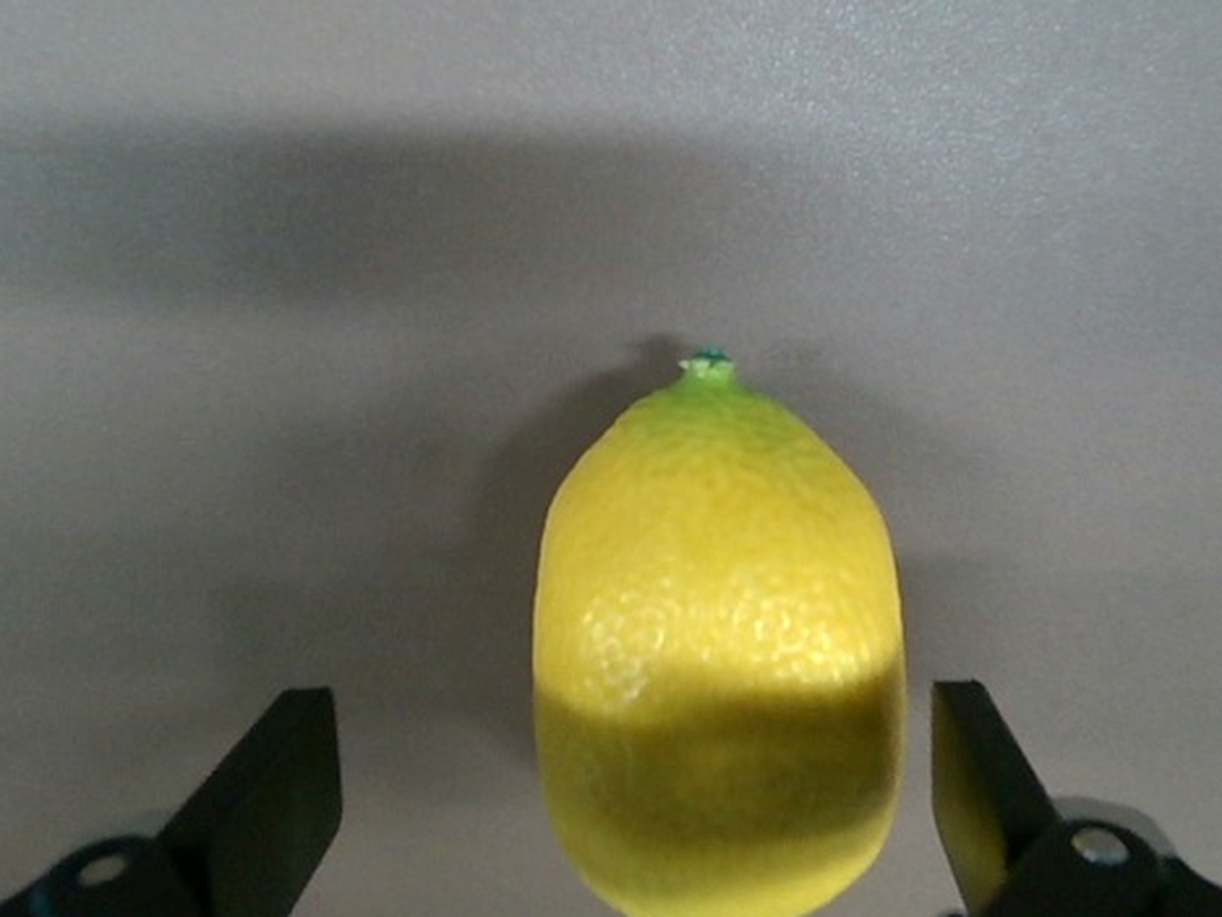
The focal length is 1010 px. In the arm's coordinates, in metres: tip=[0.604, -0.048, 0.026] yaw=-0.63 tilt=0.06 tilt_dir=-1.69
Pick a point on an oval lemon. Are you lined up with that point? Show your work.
Oval lemon: at (719, 657)
Spot straight below the gripper: (636, 698)
Error right in the image ≈ 0.012 m
Error up in the image ≈ 0.022 m
Image right, in the arm's axes = (cos(yaw), sin(yaw)) = (cos(-0.63), sin(-0.63)) = (0.808, -0.589)
Image up, in the arm's axes = (-sin(yaw), cos(yaw)) = (0.589, 0.808)
Move = error right × image right + error up × image up = 0.012 × (0.808, -0.589) + 0.022 × (0.589, 0.808) = (0.023, 0.011) m
Target = tip + move = (0.604, -0.048) + (0.023, 0.011) = (0.627, -0.037) m
Length of the move = √(0.023² + 0.011²) = 0.025 m
Lined up (within 0.02 m)? 0.025 ≥ 0.02, so no
